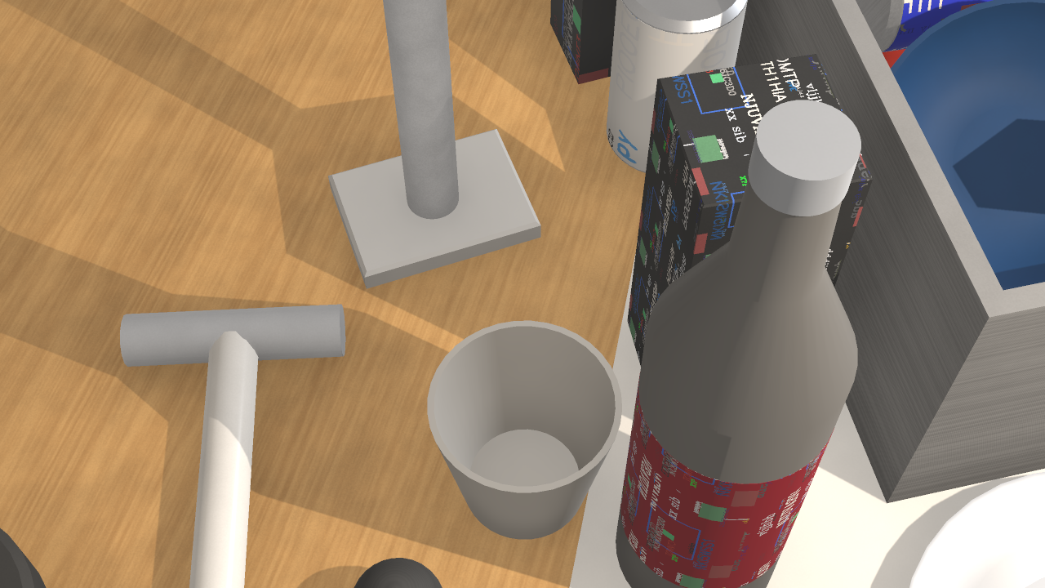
how far away is the cup at (524, 423) from the bottle at (744, 371)
Measure in centimetres.
23.3 cm
Next: the hammer at (229, 406) or the bottle at (744, 371), which is closer to the camera?
The bottle
distance camera the cup at (524, 423)
Measure in centimetres.
66.4 cm
How much more distant than pixel (866, 432) is pixel (566, 10) in centimetres?
11.9 cm
Estimate the camera's range to pixel (531, 525). Measure in centimetres.
61.6 cm
Can you tell how far pixel (580, 410) is from the camera in centimetres?
63.5 cm
How far is the hammer at (229, 406) away from pixel (566, 10) in centimetres?
30.4 cm
